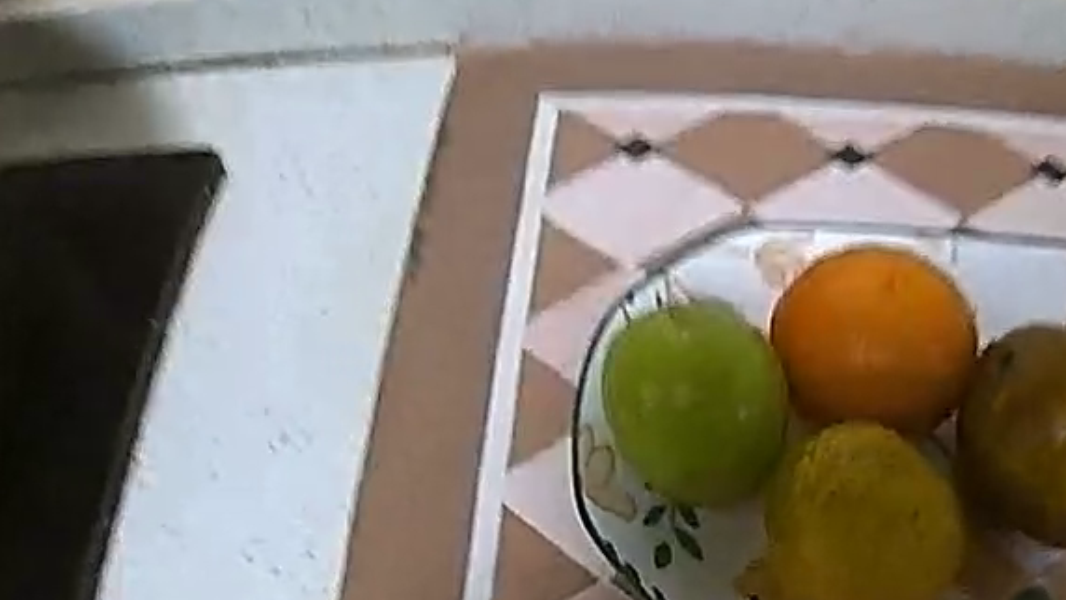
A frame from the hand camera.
Rotating the picture 90 degrees counterclockwise, which would sit farther right, the brownish-green fruit located at (1063,435) or the bright orange located at (876,334)? -> The brownish-green fruit
If the arm picks up the big green round fruit located at (690,375) and sets it down on the brownish-green fruit located at (1063,435), is its sideways motion in the image rightward? -> Yes
Suppose the big green round fruit located at (690,375) and the brownish-green fruit located at (1063,435) swapped spots. In the image, which side of the big green round fruit located at (690,375) would the brownish-green fruit located at (1063,435) then be on: right or left? -> Left
